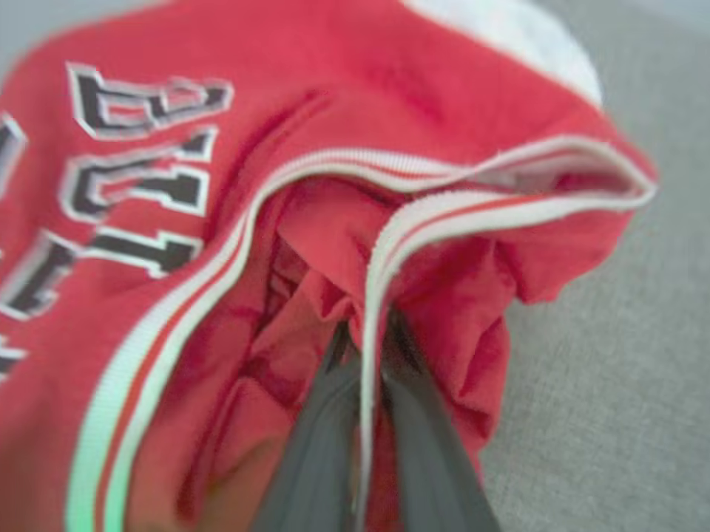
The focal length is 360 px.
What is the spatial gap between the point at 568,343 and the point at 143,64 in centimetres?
18.8

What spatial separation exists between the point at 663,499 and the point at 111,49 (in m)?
0.252

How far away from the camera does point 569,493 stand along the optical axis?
0.107m

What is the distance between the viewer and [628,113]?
138 millimetres

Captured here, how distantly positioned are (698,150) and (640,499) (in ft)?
0.438

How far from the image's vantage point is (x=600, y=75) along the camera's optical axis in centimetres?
14.4

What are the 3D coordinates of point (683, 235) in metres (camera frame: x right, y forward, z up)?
(0.122, 0.124, 0.011)

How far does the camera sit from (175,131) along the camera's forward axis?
0.130 m

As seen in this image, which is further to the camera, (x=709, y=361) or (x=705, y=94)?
(x=705, y=94)

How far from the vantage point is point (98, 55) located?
0.462 feet

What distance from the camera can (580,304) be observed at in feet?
0.393

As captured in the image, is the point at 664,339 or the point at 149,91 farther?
the point at 149,91

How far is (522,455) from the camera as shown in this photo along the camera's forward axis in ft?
0.362

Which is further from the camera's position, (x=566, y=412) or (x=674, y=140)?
(x=674, y=140)

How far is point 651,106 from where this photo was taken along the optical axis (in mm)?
139

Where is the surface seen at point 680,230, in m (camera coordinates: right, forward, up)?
(0.122, 0.125, 0.013)

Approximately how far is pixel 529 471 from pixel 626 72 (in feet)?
0.540

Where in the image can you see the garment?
[129, 221]
